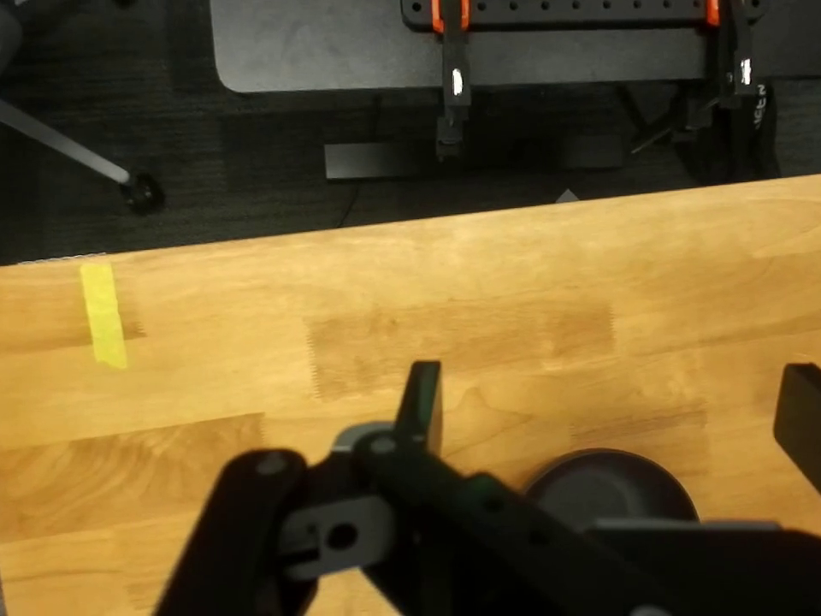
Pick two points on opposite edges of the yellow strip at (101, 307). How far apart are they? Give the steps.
Physical size ≈ 8.9 cm
Edge pixels: (94, 262), (112, 366)
Apparent size = √((112 - 94)² + (366 - 262)²) = 106 px
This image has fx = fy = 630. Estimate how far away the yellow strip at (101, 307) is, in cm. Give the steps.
Distance = focal length · physical size / apparent size = 630 · 8.9 / 106 = 52.9 cm
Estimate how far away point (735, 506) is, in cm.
59.5
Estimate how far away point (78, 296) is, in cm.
52.7
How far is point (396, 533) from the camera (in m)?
0.12
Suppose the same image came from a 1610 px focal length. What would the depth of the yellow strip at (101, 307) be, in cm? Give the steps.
Distance = focal length · physical size / apparent size = 1610 · 8.9 / 106 = 135.2 cm
